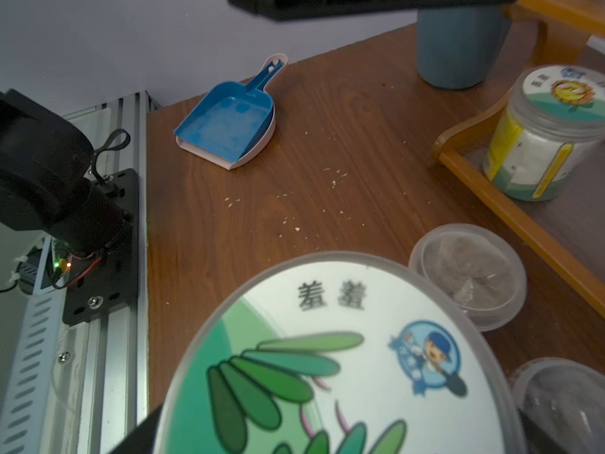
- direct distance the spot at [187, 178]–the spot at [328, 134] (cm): 21
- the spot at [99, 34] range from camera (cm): 48
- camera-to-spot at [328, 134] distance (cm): 42
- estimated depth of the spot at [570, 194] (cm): 29
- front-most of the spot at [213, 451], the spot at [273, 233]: spot at [213, 451]
